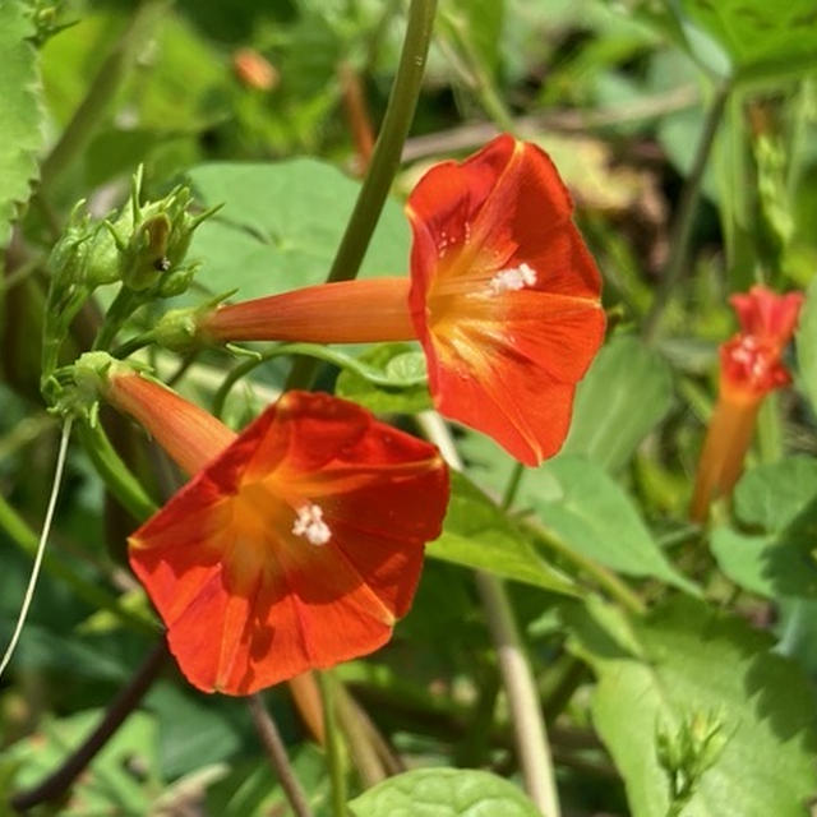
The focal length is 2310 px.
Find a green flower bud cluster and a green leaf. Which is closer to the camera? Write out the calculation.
Green flower bud cluster: pixel (121, 261), depth ≈ 18.3 cm
Green leaf: pixel (284, 227), depth ≈ 23.4 cm
Depths: 18.3 < 23.4
Answer: green flower bud cluster
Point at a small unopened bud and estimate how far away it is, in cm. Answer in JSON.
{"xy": [689, 751], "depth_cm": 19.9}
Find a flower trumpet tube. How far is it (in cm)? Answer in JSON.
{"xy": [469, 300], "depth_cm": 18.8}
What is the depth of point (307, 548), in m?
0.179
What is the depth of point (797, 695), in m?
0.221
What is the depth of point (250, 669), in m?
0.175
